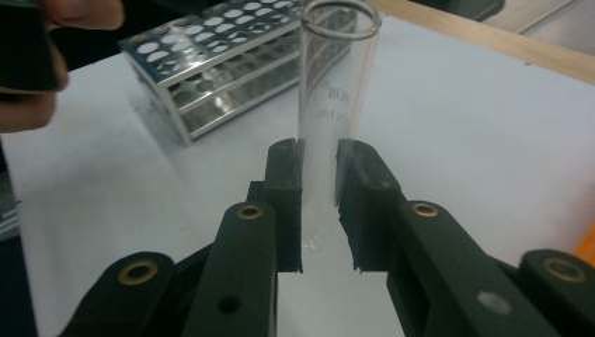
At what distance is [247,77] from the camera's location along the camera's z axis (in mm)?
294

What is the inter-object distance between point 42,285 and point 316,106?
25.6cm

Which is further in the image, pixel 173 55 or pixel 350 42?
pixel 173 55

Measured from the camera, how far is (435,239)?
0.063 m

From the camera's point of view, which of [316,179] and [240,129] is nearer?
[316,179]

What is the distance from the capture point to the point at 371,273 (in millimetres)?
201

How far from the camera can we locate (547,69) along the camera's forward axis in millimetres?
327

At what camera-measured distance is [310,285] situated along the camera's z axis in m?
0.199

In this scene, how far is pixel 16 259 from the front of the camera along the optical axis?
0.260 metres

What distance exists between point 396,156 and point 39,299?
0.288 meters

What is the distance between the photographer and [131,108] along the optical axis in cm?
34.4

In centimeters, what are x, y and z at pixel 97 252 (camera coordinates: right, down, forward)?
(-15.1, 6.3, 23.0)

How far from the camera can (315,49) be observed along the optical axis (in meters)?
0.063

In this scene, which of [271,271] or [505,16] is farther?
[505,16]

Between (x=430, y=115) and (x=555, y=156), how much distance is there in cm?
10.4

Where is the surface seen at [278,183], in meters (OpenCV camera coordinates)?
(-0.005, 0.004, 0.080)

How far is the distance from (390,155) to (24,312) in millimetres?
306

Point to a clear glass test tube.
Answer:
(330,118)
